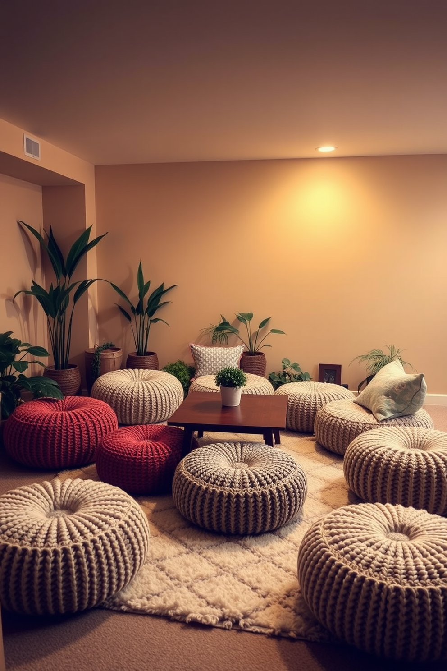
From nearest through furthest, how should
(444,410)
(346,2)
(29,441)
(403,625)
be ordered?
1. (403,625)
2. (346,2)
3. (29,441)
4. (444,410)

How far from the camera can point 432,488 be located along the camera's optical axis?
240cm

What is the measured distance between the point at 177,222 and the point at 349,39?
2.83m

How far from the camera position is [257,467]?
2436 mm

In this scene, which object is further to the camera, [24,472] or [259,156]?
[259,156]

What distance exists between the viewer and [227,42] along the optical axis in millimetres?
2201

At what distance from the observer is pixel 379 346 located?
15.3 ft

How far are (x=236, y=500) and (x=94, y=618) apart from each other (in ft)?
2.43

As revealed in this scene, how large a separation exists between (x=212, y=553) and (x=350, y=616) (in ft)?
2.42

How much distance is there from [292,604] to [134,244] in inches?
146

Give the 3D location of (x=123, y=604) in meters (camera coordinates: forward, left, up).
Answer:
(1.88, 0.37, -1.00)

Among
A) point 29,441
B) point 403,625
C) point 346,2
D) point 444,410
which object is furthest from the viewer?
point 444,410

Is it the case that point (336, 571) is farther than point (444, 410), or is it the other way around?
point (444, 410)

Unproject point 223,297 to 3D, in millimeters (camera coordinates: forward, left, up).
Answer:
(4852, 2, 364)

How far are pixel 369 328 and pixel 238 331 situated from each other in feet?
3.99

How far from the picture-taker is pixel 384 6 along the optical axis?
1.89m

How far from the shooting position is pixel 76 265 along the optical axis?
4.64 meters

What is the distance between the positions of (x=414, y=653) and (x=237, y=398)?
1.86 metres

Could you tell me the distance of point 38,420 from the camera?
2990 mm

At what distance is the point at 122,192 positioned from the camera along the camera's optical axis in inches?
190

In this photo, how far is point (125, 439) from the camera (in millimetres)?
2830

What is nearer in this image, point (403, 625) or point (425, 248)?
point (403, 625)

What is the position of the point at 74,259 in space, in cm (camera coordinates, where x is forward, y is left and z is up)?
(446, 131, 66)
